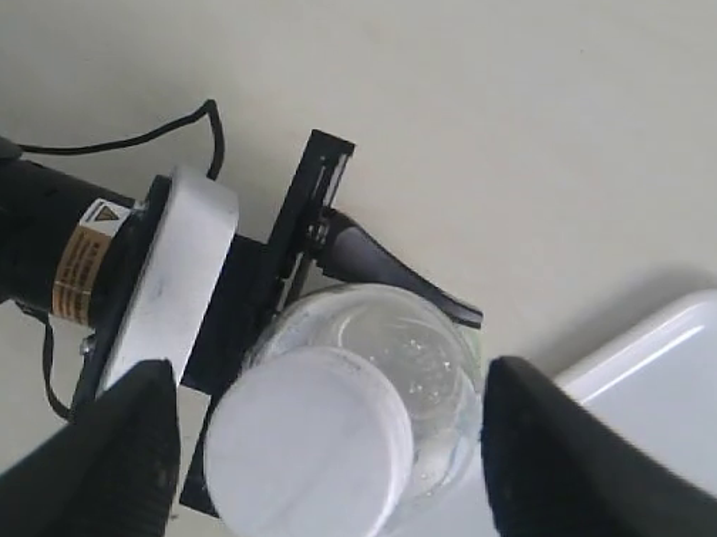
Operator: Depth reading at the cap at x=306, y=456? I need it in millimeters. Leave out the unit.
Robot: 135
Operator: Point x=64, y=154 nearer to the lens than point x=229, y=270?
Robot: No
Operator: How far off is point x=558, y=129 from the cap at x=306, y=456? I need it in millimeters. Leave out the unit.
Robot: 272
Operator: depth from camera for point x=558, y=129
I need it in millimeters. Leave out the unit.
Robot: 359
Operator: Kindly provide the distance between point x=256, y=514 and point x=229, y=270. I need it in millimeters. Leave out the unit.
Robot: 143
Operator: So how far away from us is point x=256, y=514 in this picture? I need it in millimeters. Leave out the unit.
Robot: 136
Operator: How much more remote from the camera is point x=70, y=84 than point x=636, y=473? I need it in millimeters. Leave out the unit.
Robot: 308
